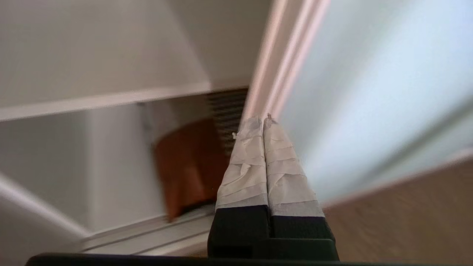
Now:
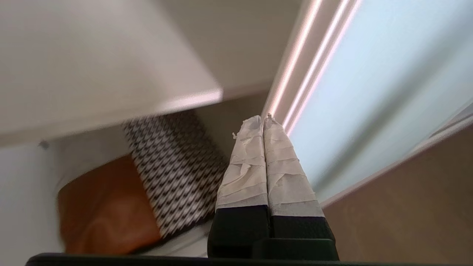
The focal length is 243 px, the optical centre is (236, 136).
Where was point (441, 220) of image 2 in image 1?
out of view
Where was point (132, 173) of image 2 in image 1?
[210, 131]
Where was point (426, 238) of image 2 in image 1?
out of view
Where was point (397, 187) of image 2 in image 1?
[453, 180]
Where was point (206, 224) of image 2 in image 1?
hidden
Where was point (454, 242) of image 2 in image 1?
out of view
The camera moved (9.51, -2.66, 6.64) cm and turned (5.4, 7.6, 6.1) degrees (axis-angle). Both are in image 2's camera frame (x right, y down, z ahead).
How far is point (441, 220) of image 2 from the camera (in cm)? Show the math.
In image 1: out of view, so can't triangulate
Depth by eye ≈ 92.0 cm
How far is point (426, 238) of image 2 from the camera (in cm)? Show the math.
In image 1: out of view, so can't triangulate
Depth by eye ≈ 85.1 cm
